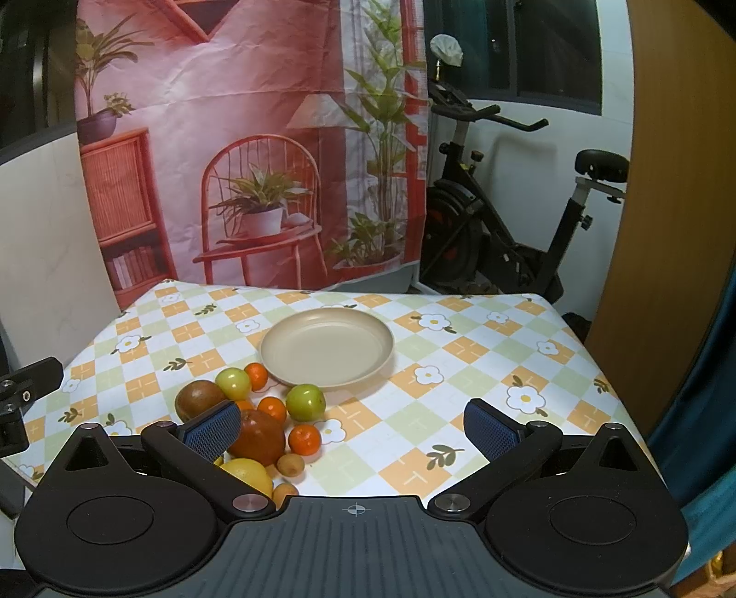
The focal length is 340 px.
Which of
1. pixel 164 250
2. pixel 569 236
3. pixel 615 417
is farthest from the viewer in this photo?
pixel 569 236

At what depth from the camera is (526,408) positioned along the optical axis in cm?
39.4

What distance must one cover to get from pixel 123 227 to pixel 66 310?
21.66 inches

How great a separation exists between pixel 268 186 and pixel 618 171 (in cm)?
109.9

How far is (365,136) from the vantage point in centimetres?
110.8

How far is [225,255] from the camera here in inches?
40.68

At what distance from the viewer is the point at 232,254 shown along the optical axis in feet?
3.436

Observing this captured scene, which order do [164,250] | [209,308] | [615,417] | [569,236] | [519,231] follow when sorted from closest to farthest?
[615,417], [209,308], [164,250], [569,236], [519,231]

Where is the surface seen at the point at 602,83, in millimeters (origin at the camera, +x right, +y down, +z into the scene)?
(1025, -976, 861)

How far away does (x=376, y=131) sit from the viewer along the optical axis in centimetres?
112.4

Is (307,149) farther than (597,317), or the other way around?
(307,149)

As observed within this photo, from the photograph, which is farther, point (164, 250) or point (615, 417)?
point (164, 250)

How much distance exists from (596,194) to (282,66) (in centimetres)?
124.3

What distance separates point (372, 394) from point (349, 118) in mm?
999

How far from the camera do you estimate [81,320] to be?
1045 millimetres

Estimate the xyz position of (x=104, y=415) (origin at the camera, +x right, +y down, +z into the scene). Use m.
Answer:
(-0.359, 0.135, 0.388)

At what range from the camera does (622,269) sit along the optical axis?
2.095ft

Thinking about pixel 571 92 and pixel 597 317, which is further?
pixel 571 92

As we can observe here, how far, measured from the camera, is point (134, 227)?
0.816 metres

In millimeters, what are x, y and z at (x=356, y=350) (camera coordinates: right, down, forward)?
(6, 42, 512)

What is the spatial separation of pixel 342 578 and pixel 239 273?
44.59 inches

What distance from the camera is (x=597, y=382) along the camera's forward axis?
1.368 ft

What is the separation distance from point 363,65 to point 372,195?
50.9 cm
